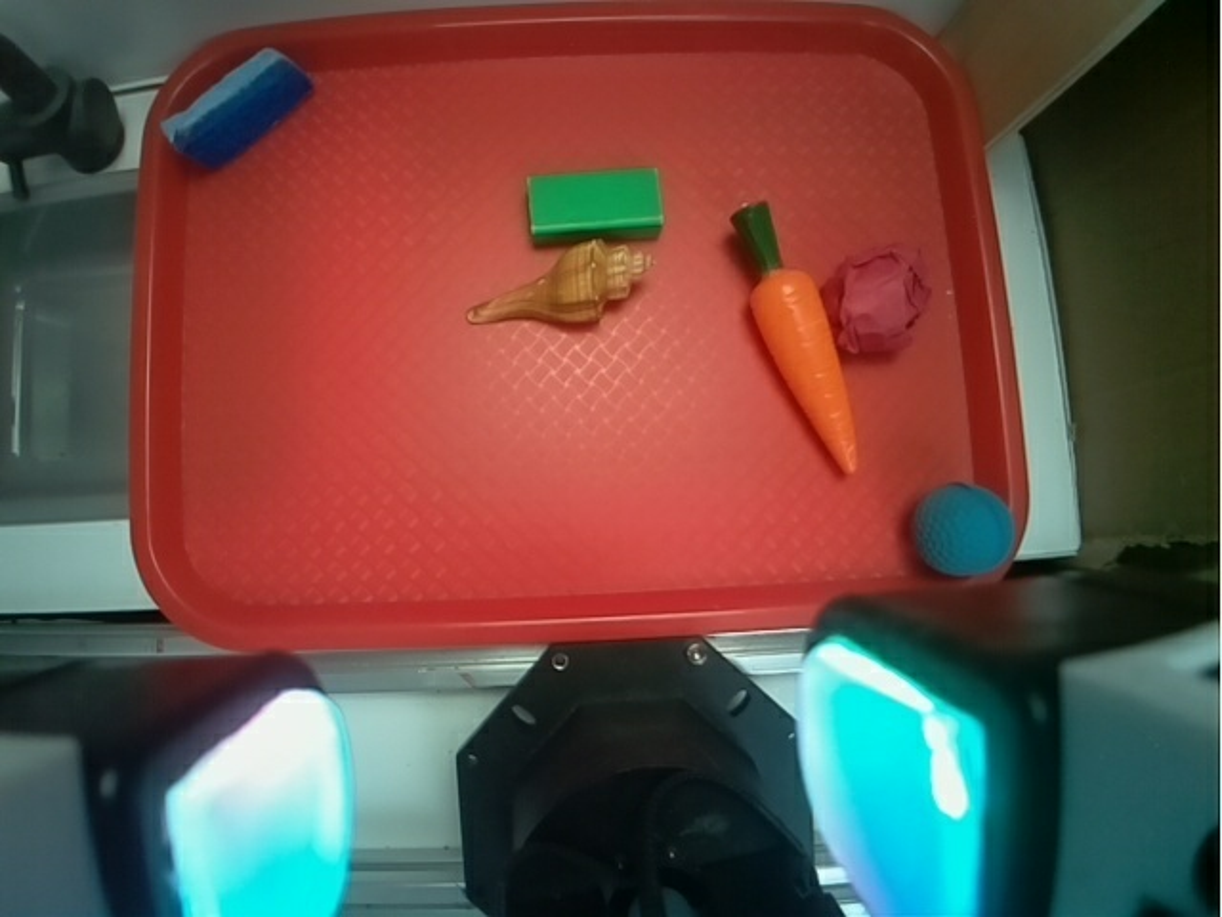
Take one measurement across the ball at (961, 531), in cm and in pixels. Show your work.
Physical size ~ 4.7 cm
Opposite edges: (913, 531), (1016, 531)
Size in the image = 1016 - 913 = 103 px
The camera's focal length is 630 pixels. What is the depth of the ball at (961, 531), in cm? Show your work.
Distance = focal length * physical size / size in the image = 630 * 4.7 / 103 = 28.7 cm
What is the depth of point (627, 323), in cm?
32.2
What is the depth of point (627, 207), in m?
0.31
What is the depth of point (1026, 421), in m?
0.32
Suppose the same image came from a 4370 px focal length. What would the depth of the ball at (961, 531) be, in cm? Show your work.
Distance = focal length * physical size / size in the image = 4370 * 4.7 / 103 = 199.4 cm
